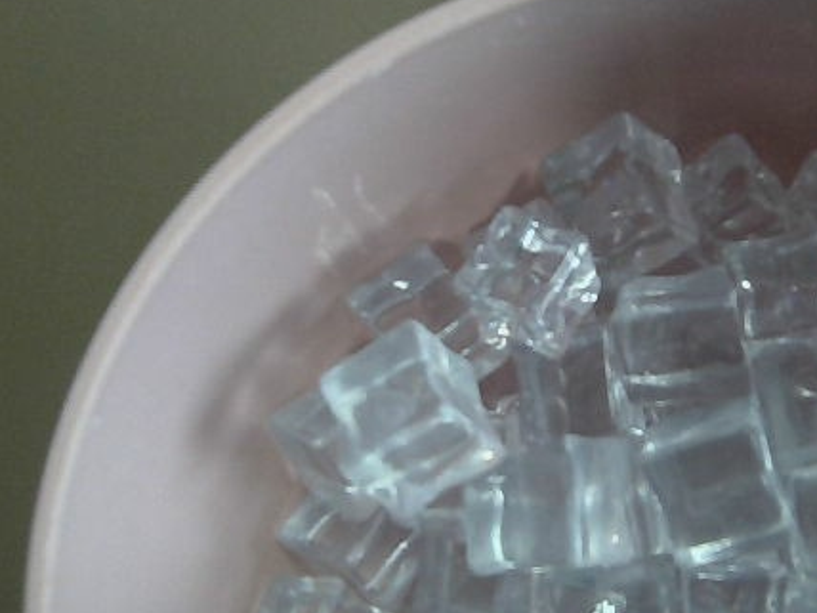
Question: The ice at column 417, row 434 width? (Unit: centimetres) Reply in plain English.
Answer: Around 2.8 cm across.

